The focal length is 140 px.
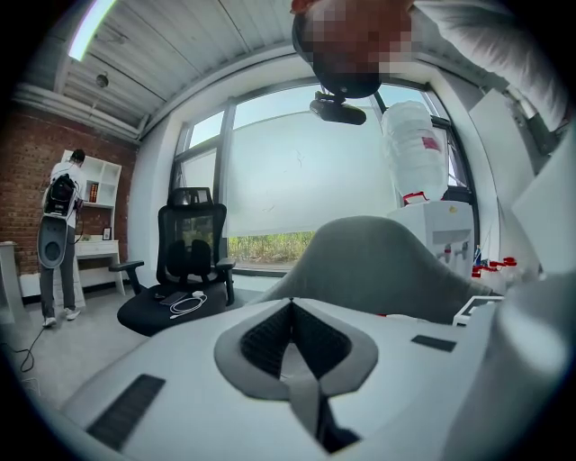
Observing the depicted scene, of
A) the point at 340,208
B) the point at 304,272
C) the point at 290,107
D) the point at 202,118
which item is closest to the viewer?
the point at 304,272

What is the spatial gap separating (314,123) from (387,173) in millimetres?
816

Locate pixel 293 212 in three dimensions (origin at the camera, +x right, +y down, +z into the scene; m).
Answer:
(0.048, -0.167, 1.151)

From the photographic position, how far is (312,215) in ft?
3.636

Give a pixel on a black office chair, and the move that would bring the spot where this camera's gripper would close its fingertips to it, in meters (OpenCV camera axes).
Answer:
(184,270), offset (-0.725, 0.219, 0.681)

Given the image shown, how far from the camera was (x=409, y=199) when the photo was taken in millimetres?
465

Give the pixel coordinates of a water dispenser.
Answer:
(423, 206)

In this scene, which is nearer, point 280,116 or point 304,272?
point 304,272

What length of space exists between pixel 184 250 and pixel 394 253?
3.637 feet

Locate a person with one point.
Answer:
(69, 270)

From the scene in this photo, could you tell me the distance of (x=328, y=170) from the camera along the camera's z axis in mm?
1072

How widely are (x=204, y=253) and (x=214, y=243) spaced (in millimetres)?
96

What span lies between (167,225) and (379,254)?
1.193 m

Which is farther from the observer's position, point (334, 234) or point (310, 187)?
point (310, 187)

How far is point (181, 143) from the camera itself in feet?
4.997

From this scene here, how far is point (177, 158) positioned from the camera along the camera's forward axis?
1473 mm

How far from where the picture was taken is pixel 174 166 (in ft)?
4.897

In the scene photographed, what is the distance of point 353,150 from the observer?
1.014m

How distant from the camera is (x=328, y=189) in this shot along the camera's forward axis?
1.074m

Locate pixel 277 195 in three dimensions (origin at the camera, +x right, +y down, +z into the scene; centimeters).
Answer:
(-9.5, -32.0, 118.9)
